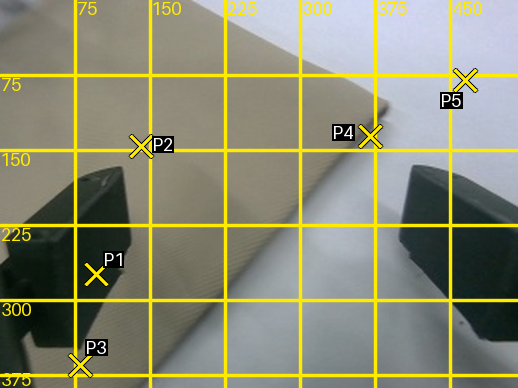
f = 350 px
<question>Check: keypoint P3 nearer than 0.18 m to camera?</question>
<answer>yep</answer>
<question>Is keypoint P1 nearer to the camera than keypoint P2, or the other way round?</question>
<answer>Keypoint P1 is the nearer one.</answer>
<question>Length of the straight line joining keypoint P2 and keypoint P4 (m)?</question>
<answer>Roughly 0.083 m in a straight line.</answer>
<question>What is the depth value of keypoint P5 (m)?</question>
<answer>0.133 m, roughly.</answer>
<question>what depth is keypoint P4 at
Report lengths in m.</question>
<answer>Looks like 0.127 m.</answer>
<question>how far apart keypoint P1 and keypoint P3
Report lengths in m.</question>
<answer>My estimate is 0.036 m.</answer>
